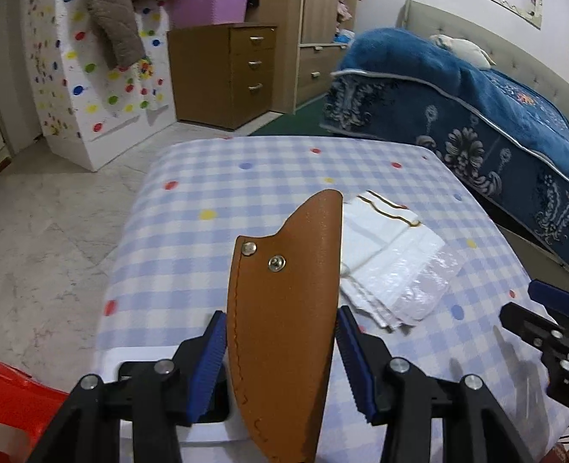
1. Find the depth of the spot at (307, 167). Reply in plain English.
Its depth is about 30.8 centimetres.
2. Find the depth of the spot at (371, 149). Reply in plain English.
Its depth is about 36.6 centimetres.
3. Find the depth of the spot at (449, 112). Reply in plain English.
Its depth is about 41.1 centimetres.
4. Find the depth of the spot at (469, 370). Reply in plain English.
Its depth is about 14.1 centimetres.
